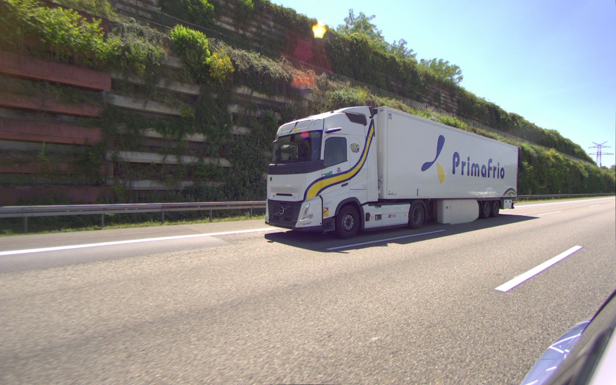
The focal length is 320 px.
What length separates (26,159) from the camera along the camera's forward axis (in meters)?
12.1

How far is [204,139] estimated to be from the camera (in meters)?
17.0

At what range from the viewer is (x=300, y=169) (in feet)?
30.9

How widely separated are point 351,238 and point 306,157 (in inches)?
141

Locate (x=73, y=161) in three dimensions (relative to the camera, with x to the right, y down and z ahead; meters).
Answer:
(-9.41, -1.06, 13.03)

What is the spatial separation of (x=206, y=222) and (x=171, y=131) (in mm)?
5787

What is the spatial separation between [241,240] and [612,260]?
8403mm

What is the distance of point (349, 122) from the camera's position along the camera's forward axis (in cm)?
935

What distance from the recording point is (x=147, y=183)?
14775mm

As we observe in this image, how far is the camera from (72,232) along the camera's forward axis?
31.1 feet

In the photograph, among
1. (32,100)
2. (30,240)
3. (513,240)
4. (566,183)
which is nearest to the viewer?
(30,240)

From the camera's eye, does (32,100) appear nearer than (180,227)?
No

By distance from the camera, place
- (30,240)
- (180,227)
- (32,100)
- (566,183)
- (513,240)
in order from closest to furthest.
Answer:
(30,240) < (513,240) < (180,227) < (32,100) < (566,183)

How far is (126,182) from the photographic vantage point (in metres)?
14.2

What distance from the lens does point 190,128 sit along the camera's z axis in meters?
16.3

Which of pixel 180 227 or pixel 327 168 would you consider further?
pixel 180 227

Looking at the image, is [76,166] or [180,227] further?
[76,166]

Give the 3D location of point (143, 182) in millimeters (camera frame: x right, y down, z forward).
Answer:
(-7394, -288, 14658)

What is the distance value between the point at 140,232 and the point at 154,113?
27.9ft

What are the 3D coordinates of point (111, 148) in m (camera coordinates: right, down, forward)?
(-8.46, -1.70, 14.01)

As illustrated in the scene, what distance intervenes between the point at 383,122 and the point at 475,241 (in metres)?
4.54

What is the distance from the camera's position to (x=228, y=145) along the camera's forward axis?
17452 millimetres

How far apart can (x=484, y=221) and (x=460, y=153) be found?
307cm
